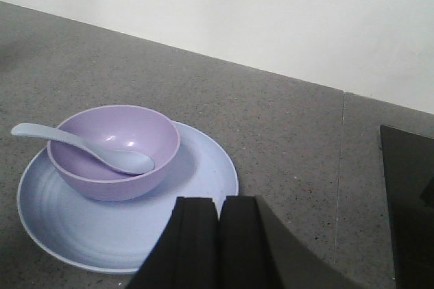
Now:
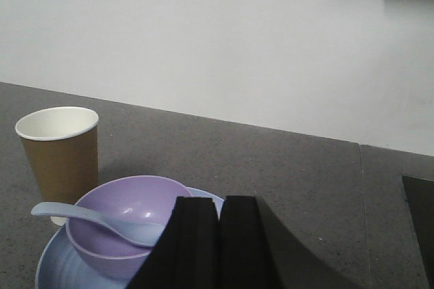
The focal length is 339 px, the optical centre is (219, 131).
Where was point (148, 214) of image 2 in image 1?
[131, 143]
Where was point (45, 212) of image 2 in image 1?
[26, 133]
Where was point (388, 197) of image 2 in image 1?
[364, 144]
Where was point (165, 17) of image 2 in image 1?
out of view
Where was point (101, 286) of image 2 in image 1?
[83, 207]
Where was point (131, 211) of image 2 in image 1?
[114, 139]
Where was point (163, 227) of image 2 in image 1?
[145, 156]
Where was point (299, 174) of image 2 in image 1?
[282, 117]
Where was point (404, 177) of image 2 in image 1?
[382, 126]
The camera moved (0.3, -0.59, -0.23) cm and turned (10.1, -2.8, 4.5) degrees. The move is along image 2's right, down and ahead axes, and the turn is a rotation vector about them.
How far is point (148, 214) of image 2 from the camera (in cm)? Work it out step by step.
In image 1: (131, 143)
Lens distortion: small
With the camera's turn undone = (131, 143) rotated by (-10.1, 2.8, -4.5) degrees = (150, 210)
Parallax in y = 210 − 214 = -4 px, too small to triangulate
Depth by eye ≈ 42.0 cm
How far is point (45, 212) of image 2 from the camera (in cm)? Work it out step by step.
In image 1: (26, 133)
Lens distortion: small
With the camera's turn undone = (26, 133) rotated by (-10.1, 2.8, -4.5) degrees = (47, 207)
Parallax in y = 207 − 212 = -5 px, too small to triangulate
Depth by eye ≈ 33.8 cm
